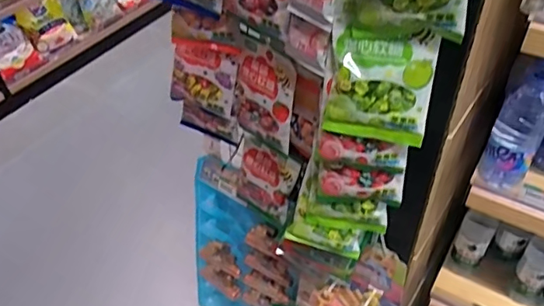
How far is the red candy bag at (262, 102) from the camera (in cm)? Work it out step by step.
Endpoints: (247, 37), (287, 154)
Physical span ≈ 20.3 cm
Span in pixels = √((287 − 247)² + (154 − 37)²) = 124 px
Focal length ≈ 510 px
Depth = focal length × physical span ÷ span in pixels = 510 × 20.3 ÷ 124 = 83.5 cm
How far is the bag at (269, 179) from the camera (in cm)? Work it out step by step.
Endpoints: (246, 135), (283, 225)
Physical span ≈ 19.1 cm
Span in pixels = √((283 − 246)² + (225 − 135)²) = 97 px
Depth = focal length × physical span ÷ span in pixels = 510 × 19.1 ÷ 97 = 100.4 cm
